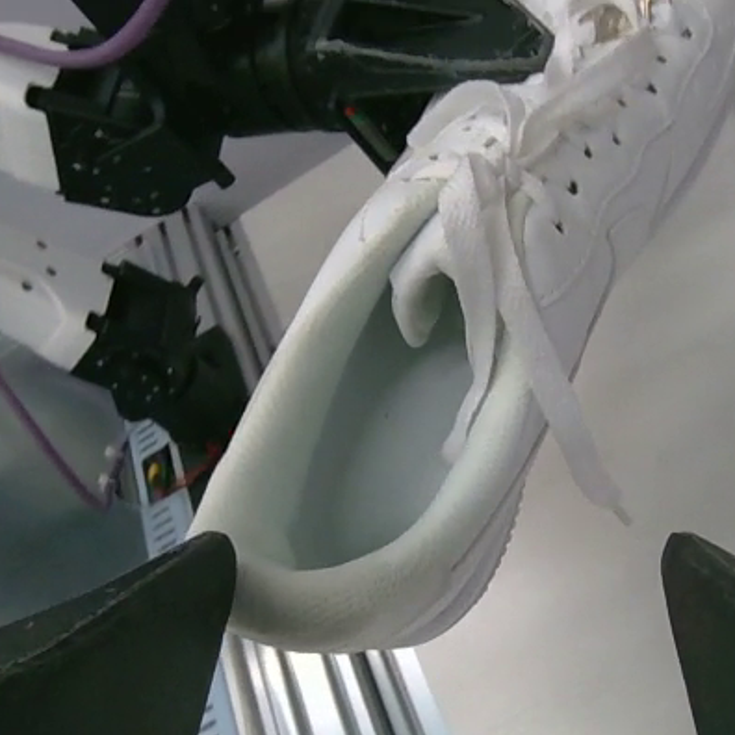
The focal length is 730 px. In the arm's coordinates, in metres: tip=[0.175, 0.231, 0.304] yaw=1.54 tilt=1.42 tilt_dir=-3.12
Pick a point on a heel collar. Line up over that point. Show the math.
Heel collar: at (336, 600)
Going straight down, the gripper lands at: (456, 557)
Offset right in the image: about -0.023 m
Offset up in the image: about -0.010 m
Image right, in the arm's axes = (cos(yaw), sin(yaw)) = (cos(1.54), sin(1.54)) = (0.031, 1.000)
Image up, in the arm's axes = (-sin(yaw), cos(yaw)) = (-1.000, 0.031)
Move = offset right * image right + offset up * image up = -0.023 * (0.031, 1.000) + (-0.010) * (-1.000, 0.031) = (0.009, -0.023) m
New position = tip + move = (0.175, 0.231) + (0.009, -0.023) = (0.184, 0.208) m
Distance to move = sqrt(0.009^2 + (-0.023)^2) = 0.025 m
Already lined up (within 0.02 m)? 0.025 >= 0.02, so no
